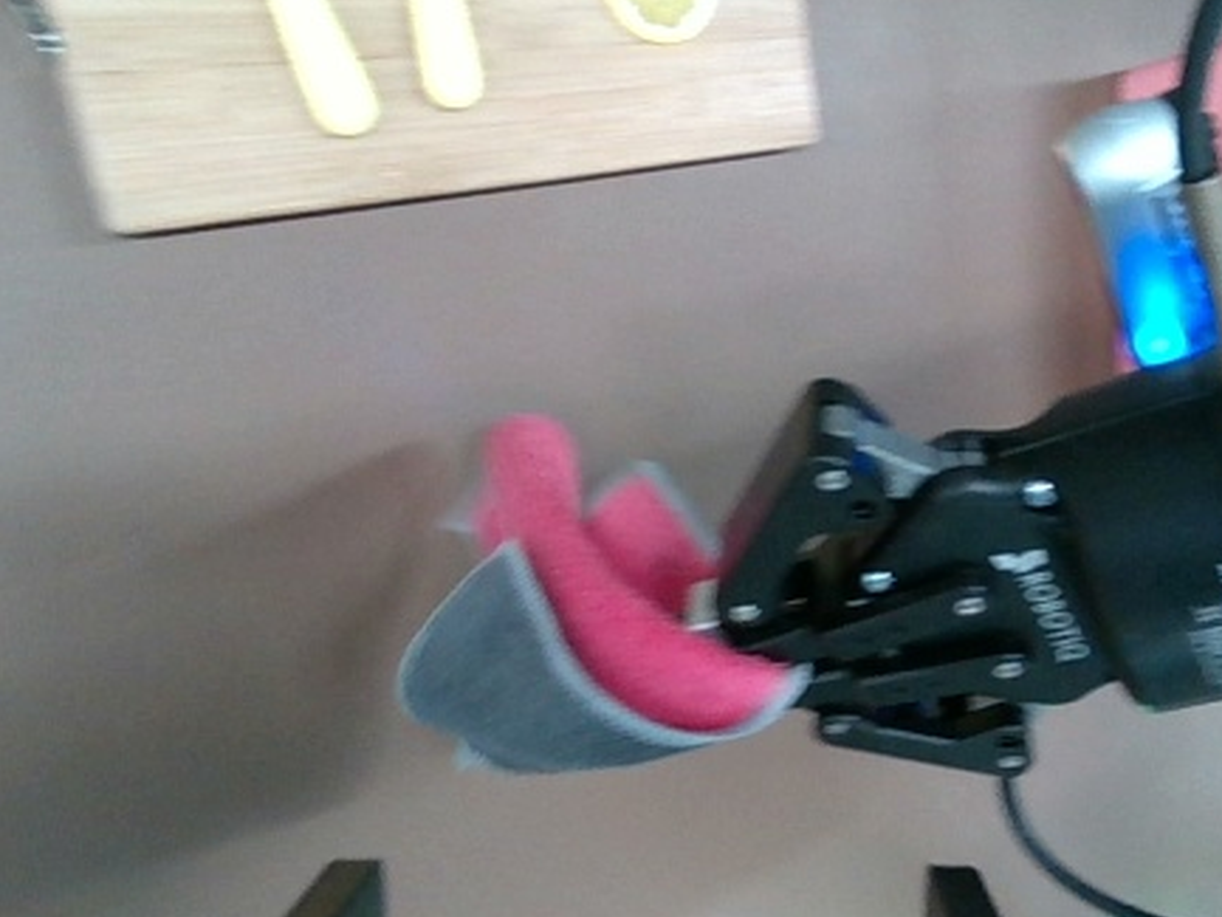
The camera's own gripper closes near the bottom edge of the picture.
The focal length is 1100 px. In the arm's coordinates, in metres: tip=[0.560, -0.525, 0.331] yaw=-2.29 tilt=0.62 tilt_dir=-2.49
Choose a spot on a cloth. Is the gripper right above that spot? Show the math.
Cloth: pixel (591, 636)
Going straight down, the gripper lands at: (229, 523)
Offset right in the picture ~ 0.062 m
Offset up in the picture ~ -0.009 m
Picture right, in the arm's axes = (cos(yaw), sin(yaw)) = (cos(-2.29), sin(-2.29)) = (-0.659, -0.752)
Picture up, in the arm's axes = (-sin(yaw), cos(yaw)) = (0.752, -0.659)
Move = offset right * picture right + offset up * picture up = 0.062 * (-0.659, -0.752) + (-0.009) * (0.752, -0.659) = (-0.048, -0.041) m
Goal = tip + move = (0.560, -0.525) + (-0.048, -0.041) = (0.512, -0.566) m
Distance to move = sqrt((-0.048)**2 + (-0.041)**2) = 0.063 m
Lined up (within 0.02 m)? 0.063 >= 0.02, so no
